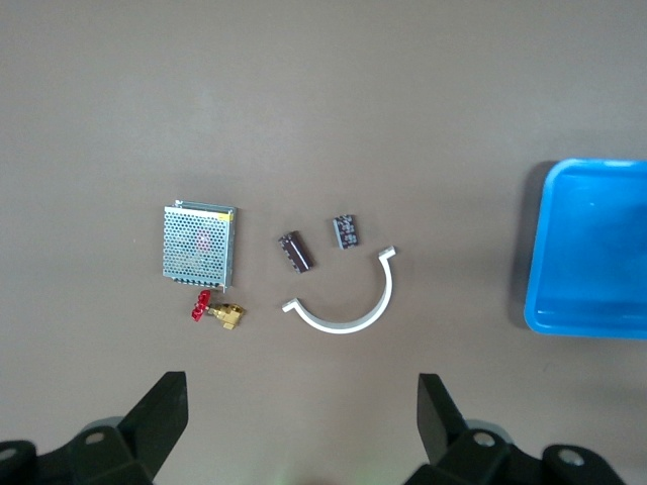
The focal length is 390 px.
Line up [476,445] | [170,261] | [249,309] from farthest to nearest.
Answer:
[249,309] → [170,261] → [476,445]

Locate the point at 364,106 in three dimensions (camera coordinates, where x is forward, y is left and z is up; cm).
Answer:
(57.2, -5.5, 20.5)

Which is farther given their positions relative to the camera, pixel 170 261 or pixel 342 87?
pixel 170 261

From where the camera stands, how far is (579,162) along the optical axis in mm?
544

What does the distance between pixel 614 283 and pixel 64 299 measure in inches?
35.43

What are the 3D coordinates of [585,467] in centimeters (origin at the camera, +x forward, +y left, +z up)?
(9.1, -6.1, -5.2)

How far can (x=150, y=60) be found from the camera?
573 mm

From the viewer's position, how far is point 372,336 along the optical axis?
25.53 inches

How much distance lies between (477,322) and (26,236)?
0.754 metres

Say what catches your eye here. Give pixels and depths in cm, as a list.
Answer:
- capacitor (295, 252): 60.2 cm

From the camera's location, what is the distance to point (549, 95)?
21.87 inches

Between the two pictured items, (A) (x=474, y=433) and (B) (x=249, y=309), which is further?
(B) (x=249, y=309)

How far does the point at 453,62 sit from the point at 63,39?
1.871 ft

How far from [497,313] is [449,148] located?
0.276m

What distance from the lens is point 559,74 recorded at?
0.549m

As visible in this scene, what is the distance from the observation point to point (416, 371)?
658 millimetres

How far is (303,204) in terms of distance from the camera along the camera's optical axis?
0.607 m

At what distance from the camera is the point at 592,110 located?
55.7 centimetres
